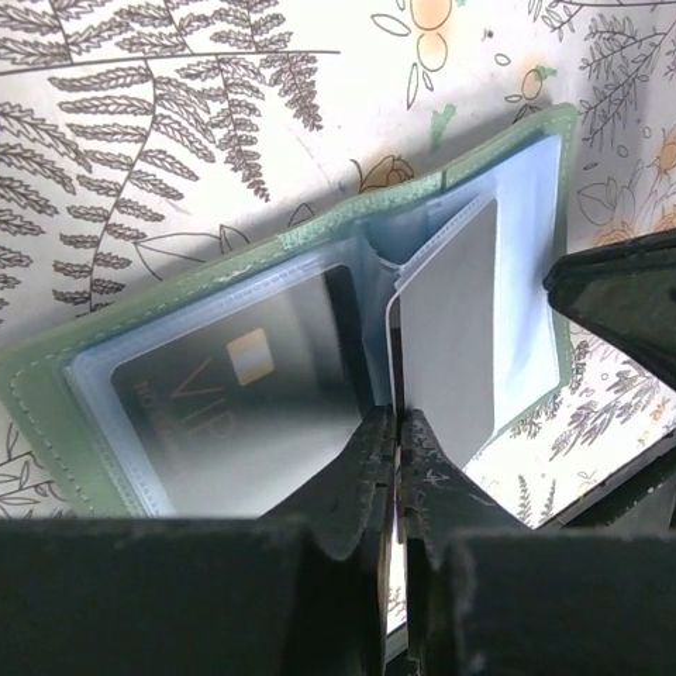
side-to-side offset of the sage-green cover at x=26, y=369 from fingertips
Answer:
6.4 centimeters left
Exercise: find the lateral displacement from the fingertips to the wallet at x=188, y=400.
Answer:
4.2 centimeters left
